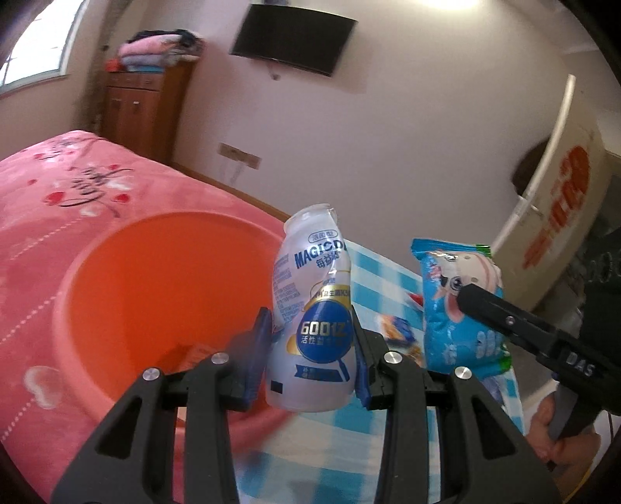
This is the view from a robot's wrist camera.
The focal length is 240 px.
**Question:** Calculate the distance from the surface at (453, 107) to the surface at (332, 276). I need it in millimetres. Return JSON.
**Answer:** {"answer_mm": 1524}

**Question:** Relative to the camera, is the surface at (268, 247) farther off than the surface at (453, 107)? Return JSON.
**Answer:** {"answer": false}

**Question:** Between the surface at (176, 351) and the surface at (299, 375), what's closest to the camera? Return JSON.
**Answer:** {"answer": "surface at (299, 375)"}

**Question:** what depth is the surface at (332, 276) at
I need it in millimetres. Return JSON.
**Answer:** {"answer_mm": 88}

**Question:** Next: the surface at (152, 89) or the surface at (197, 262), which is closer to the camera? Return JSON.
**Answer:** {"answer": "surface at (197, 262)"}

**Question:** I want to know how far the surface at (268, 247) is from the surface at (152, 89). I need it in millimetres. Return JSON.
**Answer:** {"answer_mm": 1798}

